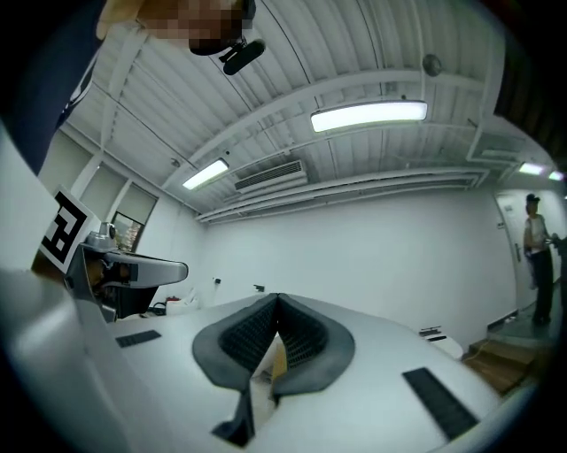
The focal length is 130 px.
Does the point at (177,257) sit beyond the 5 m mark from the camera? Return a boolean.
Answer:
false
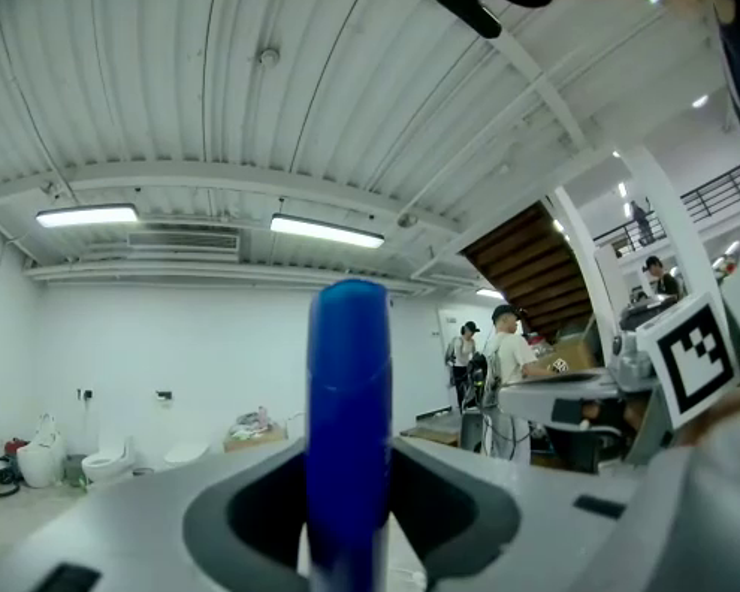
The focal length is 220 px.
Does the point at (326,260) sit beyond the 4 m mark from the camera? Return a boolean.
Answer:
false
